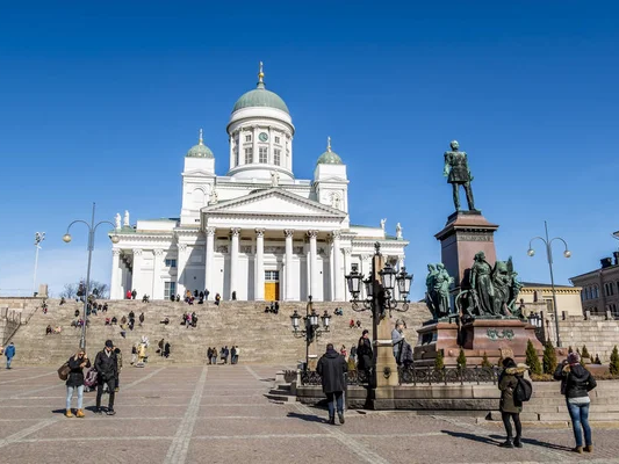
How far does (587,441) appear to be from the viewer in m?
8.68

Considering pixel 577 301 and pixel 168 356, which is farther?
pixel 577 301

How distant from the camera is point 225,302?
164ft

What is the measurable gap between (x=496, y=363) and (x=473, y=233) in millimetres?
3873

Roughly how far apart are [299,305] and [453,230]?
109ft

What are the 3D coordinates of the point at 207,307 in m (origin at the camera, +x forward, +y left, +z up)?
(47.44, 8.54, -6.36)

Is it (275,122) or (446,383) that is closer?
(446,383)

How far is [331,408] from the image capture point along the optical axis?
11.5 metres

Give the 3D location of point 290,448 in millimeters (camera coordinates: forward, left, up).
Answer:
(9060, 297, -3451)

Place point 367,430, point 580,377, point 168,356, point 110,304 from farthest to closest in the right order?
point 110,304
point 168,356
point 367,430
point 580,377

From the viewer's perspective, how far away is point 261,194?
60.6 m

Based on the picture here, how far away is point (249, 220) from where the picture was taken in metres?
60.4

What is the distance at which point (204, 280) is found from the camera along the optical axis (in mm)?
62904

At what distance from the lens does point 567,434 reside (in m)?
10.5

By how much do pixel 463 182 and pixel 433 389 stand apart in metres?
7.31

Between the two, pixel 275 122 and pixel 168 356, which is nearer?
pixel 168 356

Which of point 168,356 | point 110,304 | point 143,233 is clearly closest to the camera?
point 168,356

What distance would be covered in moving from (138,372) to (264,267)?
34427 millimetres

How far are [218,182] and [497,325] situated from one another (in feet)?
193

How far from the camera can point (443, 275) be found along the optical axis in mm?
15715

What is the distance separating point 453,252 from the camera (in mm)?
16423

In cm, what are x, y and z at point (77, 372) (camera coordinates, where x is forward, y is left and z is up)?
(1295, 531, -323)

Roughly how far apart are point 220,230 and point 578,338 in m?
35.9
